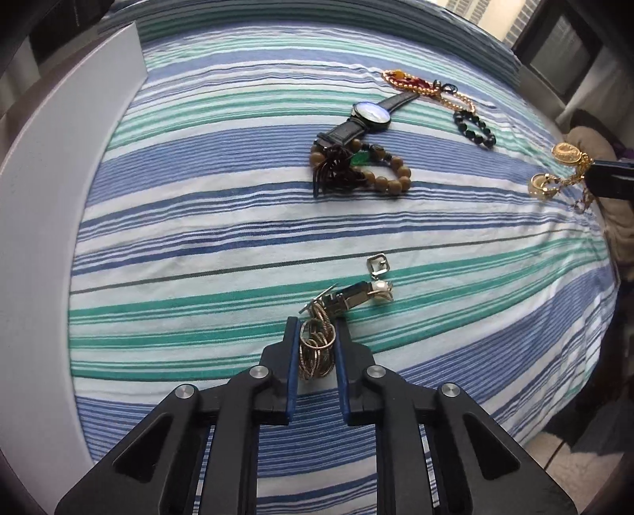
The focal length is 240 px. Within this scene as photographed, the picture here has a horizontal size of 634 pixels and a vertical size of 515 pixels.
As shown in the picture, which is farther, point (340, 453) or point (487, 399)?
point (487, 399)

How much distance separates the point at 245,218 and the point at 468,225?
182mm

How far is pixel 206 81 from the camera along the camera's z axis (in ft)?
0.66

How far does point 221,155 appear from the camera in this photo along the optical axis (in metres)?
0.17

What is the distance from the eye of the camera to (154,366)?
111 millimetres

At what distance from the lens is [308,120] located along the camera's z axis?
0.635 feet

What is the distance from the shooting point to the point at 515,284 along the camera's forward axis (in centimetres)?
17.0

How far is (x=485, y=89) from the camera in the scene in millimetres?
345

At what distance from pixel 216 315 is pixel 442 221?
0.18m

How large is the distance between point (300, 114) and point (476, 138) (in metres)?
0.22

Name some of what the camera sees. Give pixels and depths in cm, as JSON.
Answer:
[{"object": "pearl clasp", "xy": [381, 288], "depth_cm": 13.4}, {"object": "striped cloth", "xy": [198, 222], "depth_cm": 14.5}, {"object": "small silver buckle", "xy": [377, 266], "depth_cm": 15.4}]

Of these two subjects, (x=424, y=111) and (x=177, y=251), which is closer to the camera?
(x=177, y=251)

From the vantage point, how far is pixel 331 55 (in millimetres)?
259

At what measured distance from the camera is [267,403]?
0.07 meters

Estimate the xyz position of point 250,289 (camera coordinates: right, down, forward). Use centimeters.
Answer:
(-3.8, 1.6, 13.7)

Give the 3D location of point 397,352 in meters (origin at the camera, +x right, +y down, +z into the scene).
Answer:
(0.050, 0.056, 0.136)

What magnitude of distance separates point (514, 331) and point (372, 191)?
0.569 ft

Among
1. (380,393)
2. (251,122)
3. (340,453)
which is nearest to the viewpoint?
(380,393)
